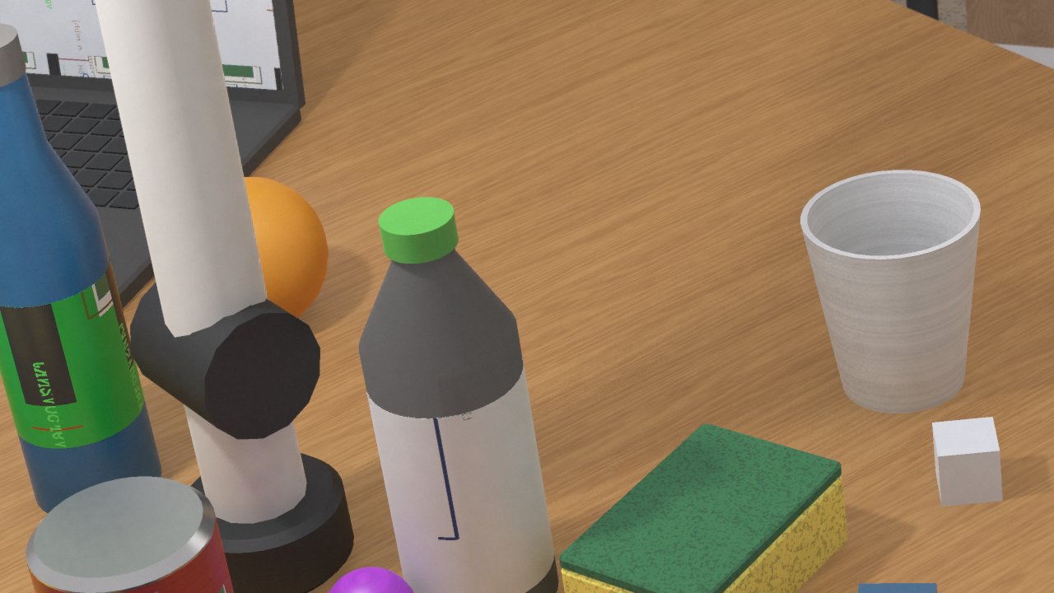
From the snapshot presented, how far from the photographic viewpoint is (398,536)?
114.7 centimetres

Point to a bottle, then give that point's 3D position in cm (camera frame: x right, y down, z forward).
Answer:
(453, 417), at (-2.9, 4.8, 109.4)

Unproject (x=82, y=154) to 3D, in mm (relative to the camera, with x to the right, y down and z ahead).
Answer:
(-252, -81, 1561)

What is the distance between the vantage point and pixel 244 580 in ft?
3.868

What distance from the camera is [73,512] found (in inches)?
42.20

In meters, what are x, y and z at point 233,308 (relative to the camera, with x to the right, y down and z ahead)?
(-0.121, 0.005, 1.131)

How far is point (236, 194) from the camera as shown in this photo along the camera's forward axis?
1.116 m

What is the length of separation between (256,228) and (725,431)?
285 millimetres

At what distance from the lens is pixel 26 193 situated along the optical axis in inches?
46.87

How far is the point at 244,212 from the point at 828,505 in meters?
0.271

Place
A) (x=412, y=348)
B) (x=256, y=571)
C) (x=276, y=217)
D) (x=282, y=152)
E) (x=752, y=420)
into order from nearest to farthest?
1. (x=412, y=348)
2. (x=256, y=571)
3. (x=752, y=420)
4. (x=276, y=217)
5. (x=282, y=152)

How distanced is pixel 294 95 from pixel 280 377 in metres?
0.458

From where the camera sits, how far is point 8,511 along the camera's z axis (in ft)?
4.201

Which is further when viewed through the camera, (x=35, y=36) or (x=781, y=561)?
(x=35, y=36)

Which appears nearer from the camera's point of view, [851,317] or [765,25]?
[851,317]

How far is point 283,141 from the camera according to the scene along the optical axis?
1570mm

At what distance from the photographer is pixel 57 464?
1251 millimetres

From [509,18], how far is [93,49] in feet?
0.821
